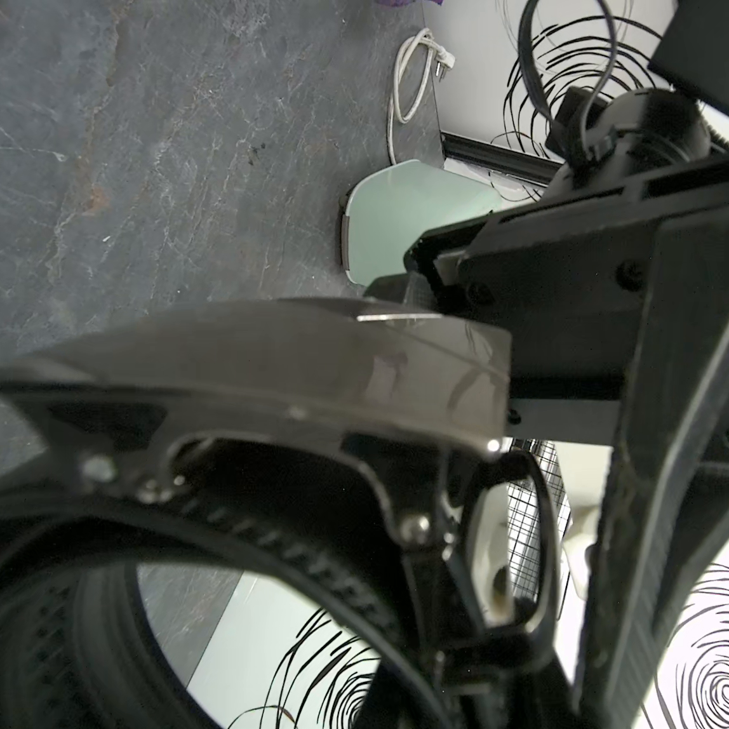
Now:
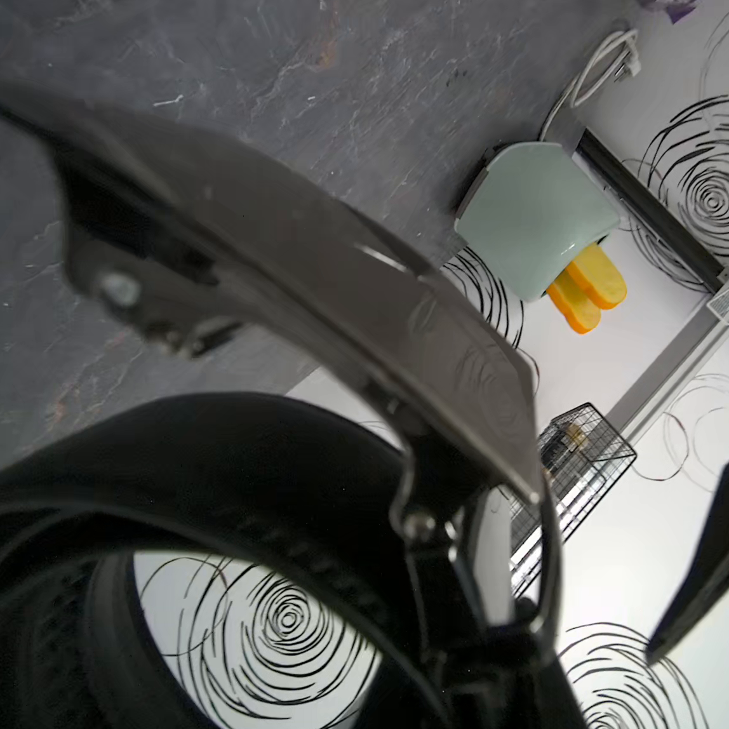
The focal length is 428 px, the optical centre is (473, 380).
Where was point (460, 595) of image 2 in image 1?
on the gripper
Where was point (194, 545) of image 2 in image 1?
on the gripper
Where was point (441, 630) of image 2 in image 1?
on the gripper
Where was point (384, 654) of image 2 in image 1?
on the gripper
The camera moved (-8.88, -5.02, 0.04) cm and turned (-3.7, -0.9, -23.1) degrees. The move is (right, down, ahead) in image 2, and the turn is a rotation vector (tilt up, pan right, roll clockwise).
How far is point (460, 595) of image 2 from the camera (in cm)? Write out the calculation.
Same point in image 1: it moves with the camera, so can't triangulate
Estimated depth ≈ 6.9 cm
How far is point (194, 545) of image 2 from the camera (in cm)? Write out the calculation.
Same point in image 1: it moves with the camera, so can't triangulate
Estimated depth ≈ 7.3 cm
